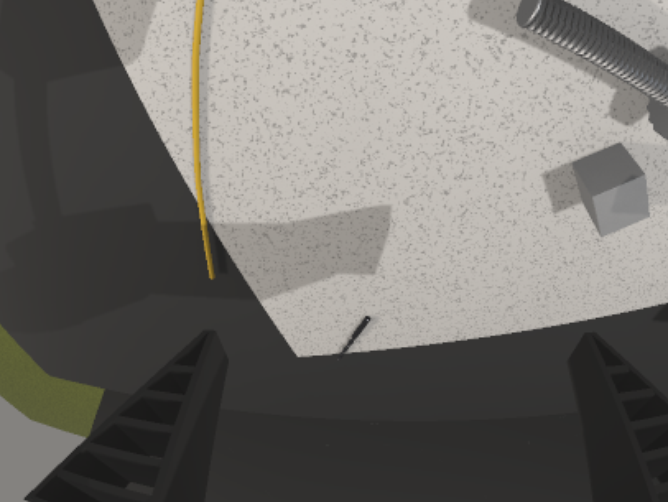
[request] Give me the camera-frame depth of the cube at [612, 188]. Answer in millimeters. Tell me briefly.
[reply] The cube at [612, 188] is at a depth of 143 mm.
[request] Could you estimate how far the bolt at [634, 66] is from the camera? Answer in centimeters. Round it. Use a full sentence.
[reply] The estimated depth of the bolt at [634, 66] from the camera is 11 cm.
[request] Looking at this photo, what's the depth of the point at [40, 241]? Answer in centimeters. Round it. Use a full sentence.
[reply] The point at [40, 241] appears at a camera distance of 24 cm.
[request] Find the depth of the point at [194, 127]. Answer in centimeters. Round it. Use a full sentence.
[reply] The point at [194, 127] appears at a camera distance of 17 cm.
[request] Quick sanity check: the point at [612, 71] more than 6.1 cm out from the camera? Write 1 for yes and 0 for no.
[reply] 1
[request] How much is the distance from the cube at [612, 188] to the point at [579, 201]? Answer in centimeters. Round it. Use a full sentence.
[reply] Measured point to point, the cube at [612, 188] and the point at [579, 201] are 4 cm apart.
